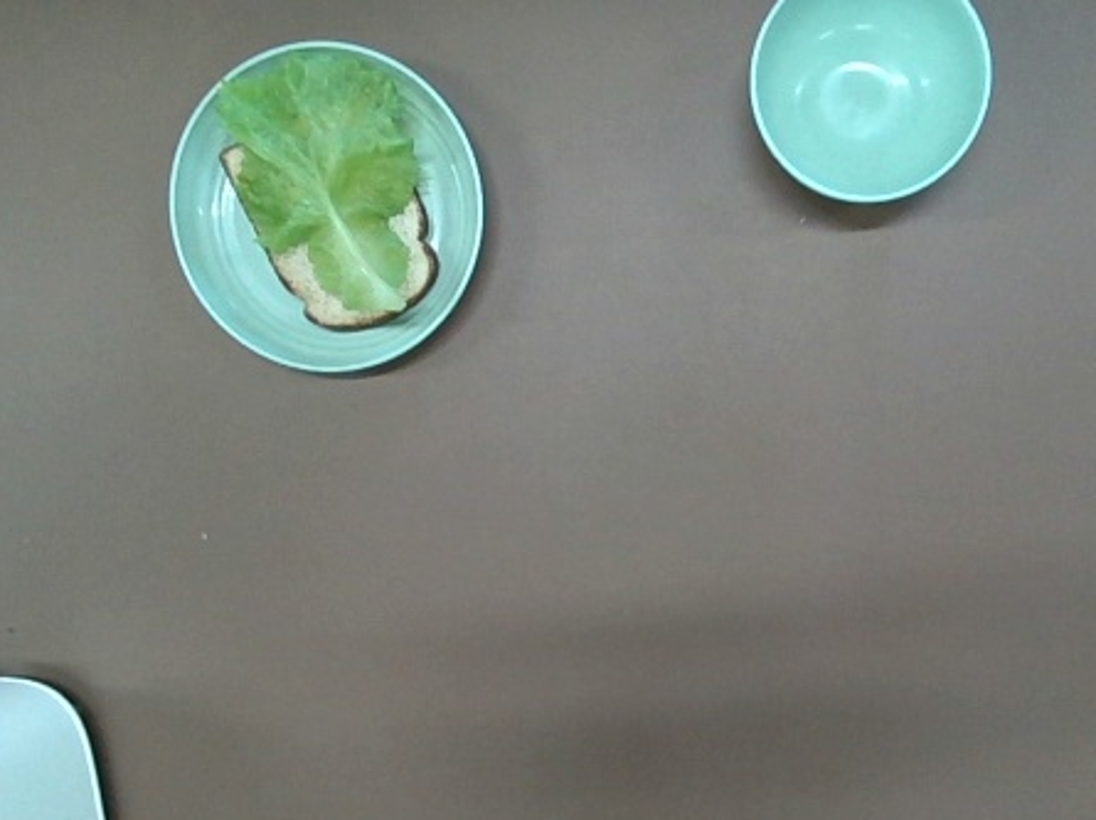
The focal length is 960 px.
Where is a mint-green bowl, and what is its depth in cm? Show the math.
Pixel: (870, 55)
Opposite edges: (752, 77), (991, 77)
Size in the image = 991 - 752 = 239 px
Physical size ≈ 13.4 cm
Distance from the camera = focal length · physical size / size in the image = 960 · 13.4 / 239 = 53.8 cm
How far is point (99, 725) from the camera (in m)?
0.670
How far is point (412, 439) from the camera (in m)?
0.630
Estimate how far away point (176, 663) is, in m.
0.660
